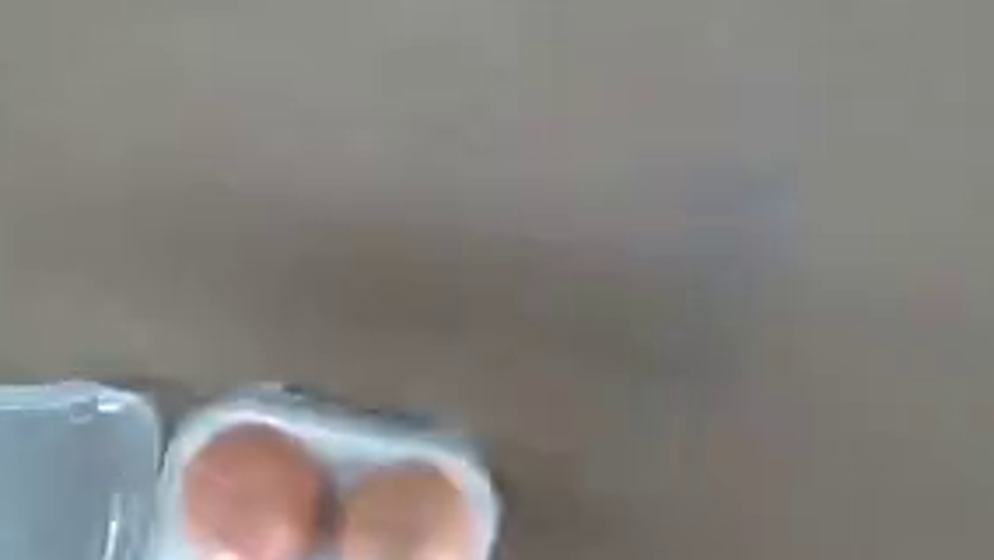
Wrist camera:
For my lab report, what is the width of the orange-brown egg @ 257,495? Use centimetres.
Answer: 4.3 cm.
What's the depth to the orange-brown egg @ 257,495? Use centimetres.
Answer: 38.7 cm.
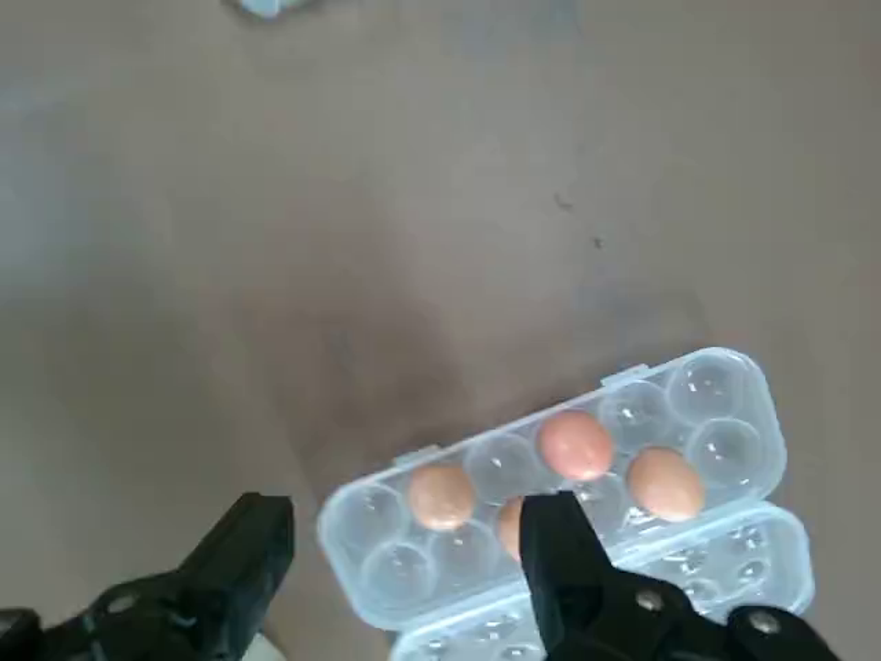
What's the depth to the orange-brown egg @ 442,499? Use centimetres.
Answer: 33.0 cm.
